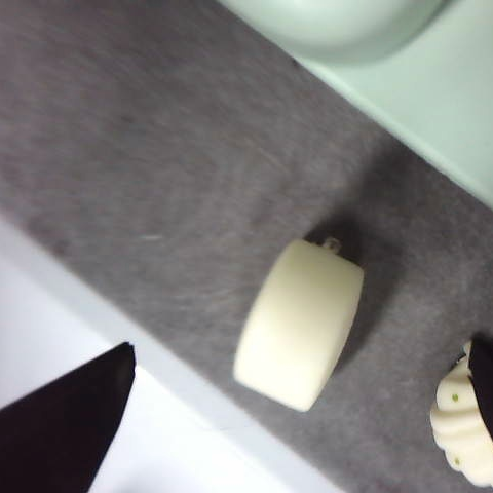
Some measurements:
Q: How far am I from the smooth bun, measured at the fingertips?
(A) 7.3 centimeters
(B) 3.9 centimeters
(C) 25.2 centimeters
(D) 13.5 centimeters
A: B
